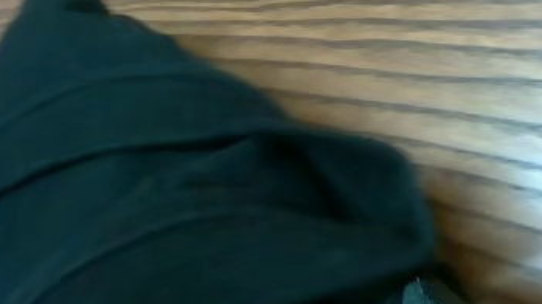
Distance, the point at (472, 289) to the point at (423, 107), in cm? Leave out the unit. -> 5.1
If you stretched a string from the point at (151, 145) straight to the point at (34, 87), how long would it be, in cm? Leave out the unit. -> 4.5
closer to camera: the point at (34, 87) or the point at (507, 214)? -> point at (507, 214)
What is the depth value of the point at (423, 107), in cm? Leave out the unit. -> 14.3
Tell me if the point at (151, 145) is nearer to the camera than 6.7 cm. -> No
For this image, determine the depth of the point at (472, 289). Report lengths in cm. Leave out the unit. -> 12.8
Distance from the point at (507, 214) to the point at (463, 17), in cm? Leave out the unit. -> 5.6
